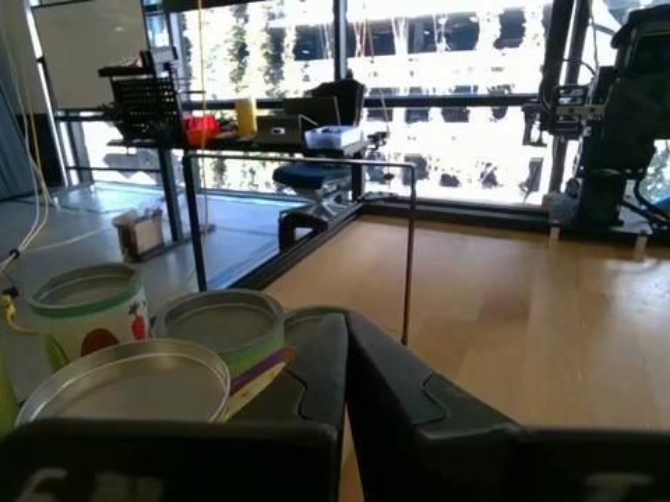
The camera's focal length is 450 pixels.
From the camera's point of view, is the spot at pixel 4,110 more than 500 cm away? no
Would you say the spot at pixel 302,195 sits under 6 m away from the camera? yes
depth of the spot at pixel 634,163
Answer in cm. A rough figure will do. Roughly 64 cm from the viewpoint.
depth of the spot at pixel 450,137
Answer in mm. About 3318 mm from the camera.
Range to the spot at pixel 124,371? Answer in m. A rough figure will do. Its depth is about 0.17 m.
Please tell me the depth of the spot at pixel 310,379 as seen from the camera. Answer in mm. About 70 mm from the camera.
